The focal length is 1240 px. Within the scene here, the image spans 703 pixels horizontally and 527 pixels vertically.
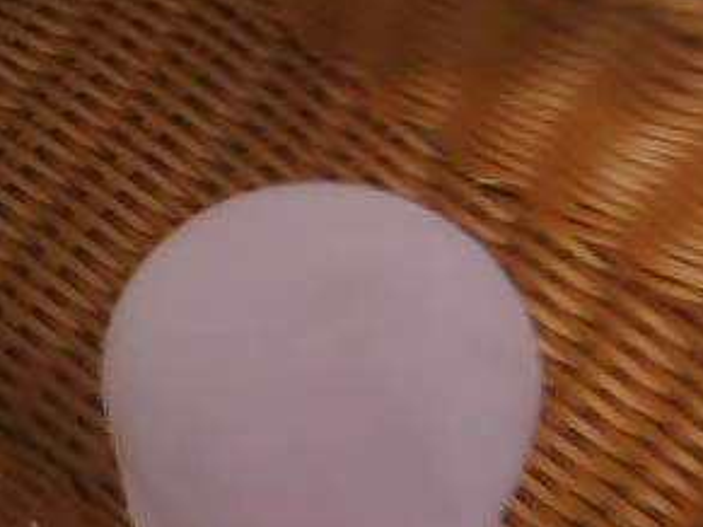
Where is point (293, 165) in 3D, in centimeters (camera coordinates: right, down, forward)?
(-1.3, -2.1, 26.8)

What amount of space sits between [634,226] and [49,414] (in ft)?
0.42

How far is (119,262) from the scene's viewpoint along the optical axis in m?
0.27

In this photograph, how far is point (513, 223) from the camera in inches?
10.46

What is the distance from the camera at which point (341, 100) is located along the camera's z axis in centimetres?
26.9

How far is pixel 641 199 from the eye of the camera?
242 millimetres

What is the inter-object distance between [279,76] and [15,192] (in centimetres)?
6.3

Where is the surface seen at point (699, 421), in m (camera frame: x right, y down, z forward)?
(0.072, 0.033, 0.259)

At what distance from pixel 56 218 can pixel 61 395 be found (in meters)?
0.04

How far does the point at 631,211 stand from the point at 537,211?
24 mm

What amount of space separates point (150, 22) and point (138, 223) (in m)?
0.04

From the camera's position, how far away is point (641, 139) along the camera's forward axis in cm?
22.9

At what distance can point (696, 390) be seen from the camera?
25.9cm

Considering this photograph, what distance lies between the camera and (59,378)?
0.26 metres

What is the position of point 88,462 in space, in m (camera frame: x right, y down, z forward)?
(-0.056, 0.043, 0.262)

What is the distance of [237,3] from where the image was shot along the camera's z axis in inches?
10.75

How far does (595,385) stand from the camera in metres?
0.26
